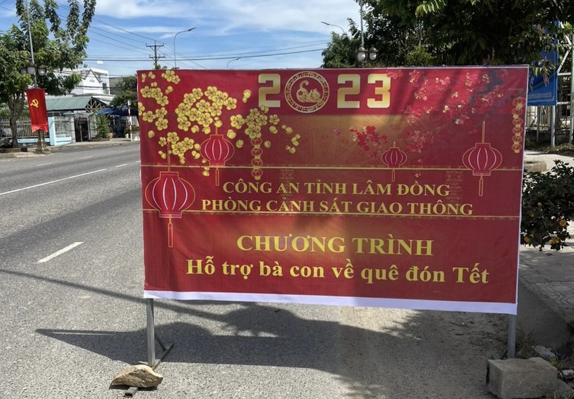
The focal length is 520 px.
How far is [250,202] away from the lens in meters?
3.48

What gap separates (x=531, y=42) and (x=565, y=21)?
1.08ft

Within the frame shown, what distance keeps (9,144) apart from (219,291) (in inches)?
1341

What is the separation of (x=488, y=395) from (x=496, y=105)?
177cm

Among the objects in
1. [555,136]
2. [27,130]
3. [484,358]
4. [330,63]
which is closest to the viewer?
[484,358]

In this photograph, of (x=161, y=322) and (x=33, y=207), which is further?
(x=33, y=207)

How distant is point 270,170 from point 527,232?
6.13ft

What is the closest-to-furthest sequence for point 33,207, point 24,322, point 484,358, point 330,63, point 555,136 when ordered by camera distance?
point 484,358
point 24,322
point 33,207
point 555,136
point 330,63

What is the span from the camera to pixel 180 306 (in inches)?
194

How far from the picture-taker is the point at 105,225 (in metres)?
8.61

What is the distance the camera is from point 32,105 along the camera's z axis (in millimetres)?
27672

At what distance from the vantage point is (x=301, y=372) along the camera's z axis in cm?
359

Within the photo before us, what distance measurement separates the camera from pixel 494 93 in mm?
3150

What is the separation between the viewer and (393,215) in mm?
3377

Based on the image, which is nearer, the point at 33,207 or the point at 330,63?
the point at 33,207

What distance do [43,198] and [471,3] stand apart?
1002 cm

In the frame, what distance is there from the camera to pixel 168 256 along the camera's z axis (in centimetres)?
357

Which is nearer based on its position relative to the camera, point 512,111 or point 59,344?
point 512,111

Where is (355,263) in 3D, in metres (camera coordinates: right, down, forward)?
(0.45, 0.42, 3.47)

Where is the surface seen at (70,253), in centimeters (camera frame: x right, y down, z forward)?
(-283, 70, 683)

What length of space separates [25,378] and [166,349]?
3.08ft

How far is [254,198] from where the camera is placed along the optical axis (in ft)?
11.4

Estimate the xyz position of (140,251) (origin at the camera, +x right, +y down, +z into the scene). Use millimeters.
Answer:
(-1938, 685, 6938)
